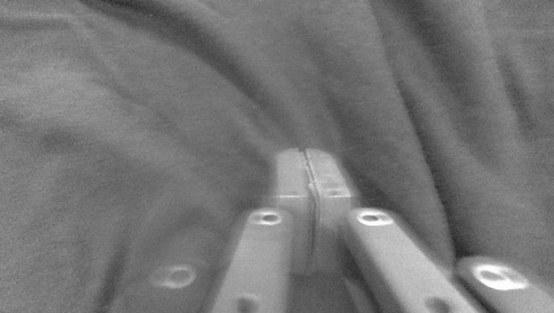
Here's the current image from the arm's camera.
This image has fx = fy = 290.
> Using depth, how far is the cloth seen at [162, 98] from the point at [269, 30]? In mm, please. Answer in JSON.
{"estimate_mm": 71}
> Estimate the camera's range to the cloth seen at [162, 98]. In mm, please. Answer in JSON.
{"estimate_mm": 151}
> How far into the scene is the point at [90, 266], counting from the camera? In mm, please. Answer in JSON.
{"estimate_mm": 114}
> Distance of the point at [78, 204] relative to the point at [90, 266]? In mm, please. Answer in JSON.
{"estimate_mm": 29}
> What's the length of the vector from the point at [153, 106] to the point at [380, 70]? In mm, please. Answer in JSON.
{"estimate_mm": 116}
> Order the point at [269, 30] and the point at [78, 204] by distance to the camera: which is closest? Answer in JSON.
{"estimate": "point at [78, 204]"}
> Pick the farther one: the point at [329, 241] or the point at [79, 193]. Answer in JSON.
{"estimate": "point at [79, 193]"}
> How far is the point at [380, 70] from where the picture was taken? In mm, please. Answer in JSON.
{"estimate_mm": 134}
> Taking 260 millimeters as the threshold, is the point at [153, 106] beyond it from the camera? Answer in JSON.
{"estimate": false}
